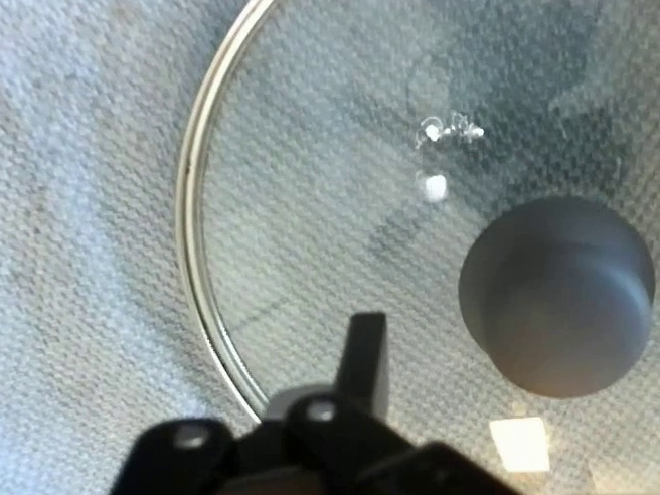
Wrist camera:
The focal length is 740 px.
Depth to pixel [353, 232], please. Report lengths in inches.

Roughly 10.6 inches.

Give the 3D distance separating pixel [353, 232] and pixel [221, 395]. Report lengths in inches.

My estimate is 3.6 inches.

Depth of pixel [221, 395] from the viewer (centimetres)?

It's 30.9 centimetres away.

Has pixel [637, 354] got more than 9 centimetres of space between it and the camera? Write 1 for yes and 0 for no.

1

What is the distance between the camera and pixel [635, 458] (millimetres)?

Close to 287 millimetres.

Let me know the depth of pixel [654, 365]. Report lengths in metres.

It's roughly 0.269 metres from the lens.

